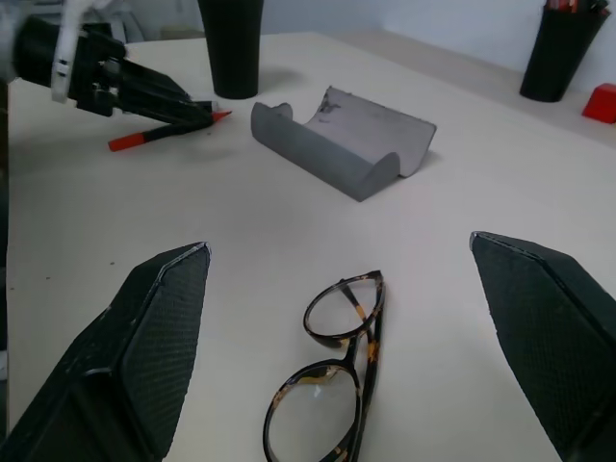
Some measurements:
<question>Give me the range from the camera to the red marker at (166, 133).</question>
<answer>15.6 inches</answer>
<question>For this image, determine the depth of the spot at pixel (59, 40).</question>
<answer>11.1 inches</answer>
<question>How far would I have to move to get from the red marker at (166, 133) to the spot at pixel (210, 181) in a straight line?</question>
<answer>4.1 inches</answer>
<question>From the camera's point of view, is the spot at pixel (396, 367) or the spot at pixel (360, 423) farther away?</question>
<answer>The spot at pixel (396, 367)</answer>
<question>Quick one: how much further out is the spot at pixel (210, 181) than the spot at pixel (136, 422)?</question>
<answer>10.7 inches</answer>
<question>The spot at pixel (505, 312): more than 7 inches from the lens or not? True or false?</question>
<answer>False</answer>
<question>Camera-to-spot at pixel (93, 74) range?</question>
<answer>12.0 inches</answer>
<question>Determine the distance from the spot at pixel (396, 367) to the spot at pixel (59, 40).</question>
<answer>12.9 inches</answer>
